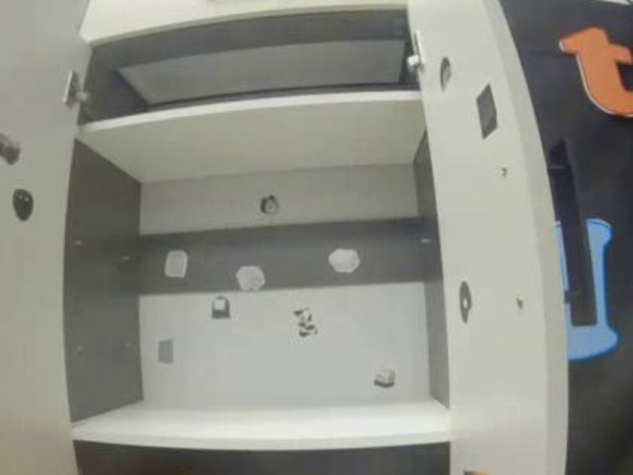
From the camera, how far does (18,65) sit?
452 mm

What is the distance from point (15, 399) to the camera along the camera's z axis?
40.6 centimetres

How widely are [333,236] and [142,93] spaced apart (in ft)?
1.509

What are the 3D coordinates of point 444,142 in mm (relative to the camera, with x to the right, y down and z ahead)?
(133, -116, 487)

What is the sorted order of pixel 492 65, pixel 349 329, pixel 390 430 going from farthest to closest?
pixel 349 329 → pixel 390 430 → pixel 492 65

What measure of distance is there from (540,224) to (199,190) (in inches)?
27.38

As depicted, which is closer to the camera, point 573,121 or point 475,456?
point 475,456

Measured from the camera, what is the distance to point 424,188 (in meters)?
0.731

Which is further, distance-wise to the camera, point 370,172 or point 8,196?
point 370,172

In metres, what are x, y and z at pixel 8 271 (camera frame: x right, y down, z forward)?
(-0.325, 0.032, 0.434)

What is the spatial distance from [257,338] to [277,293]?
0.094 metres

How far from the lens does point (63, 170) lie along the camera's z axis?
0.569 meters

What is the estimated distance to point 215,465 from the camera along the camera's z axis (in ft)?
2.475

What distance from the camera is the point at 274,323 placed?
80.8cm

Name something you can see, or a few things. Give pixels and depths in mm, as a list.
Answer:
- white shoe cabinet (265, 139): 676 mm

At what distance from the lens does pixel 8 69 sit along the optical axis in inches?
16.98

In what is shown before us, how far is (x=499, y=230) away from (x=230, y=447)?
0.379 meters

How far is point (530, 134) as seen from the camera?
10.86 inches
